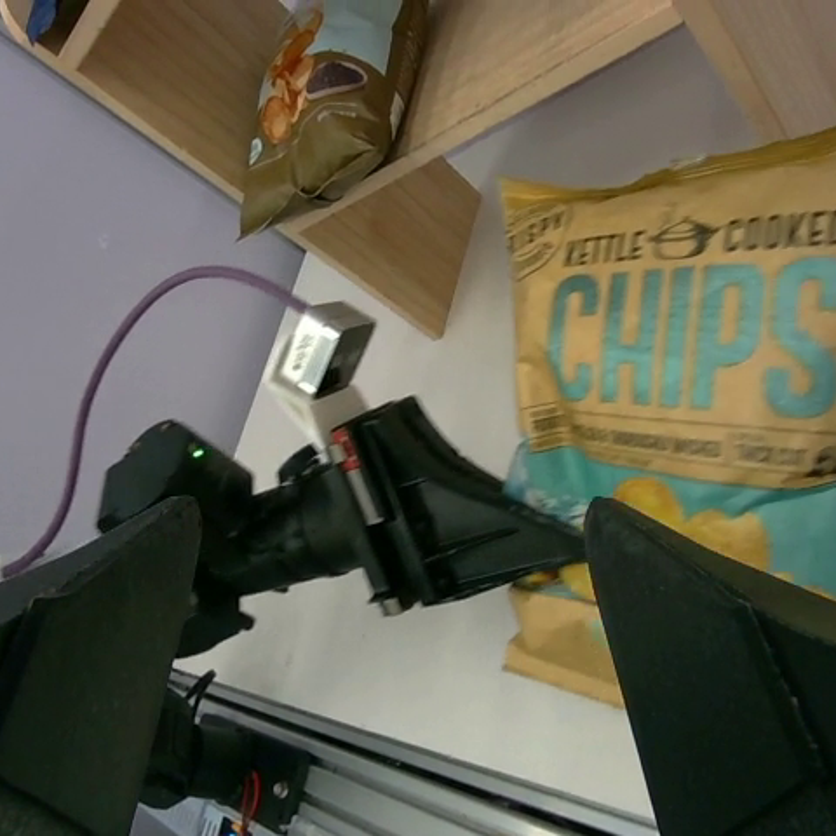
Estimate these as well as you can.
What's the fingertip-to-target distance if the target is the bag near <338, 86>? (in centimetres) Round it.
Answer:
43 cm.
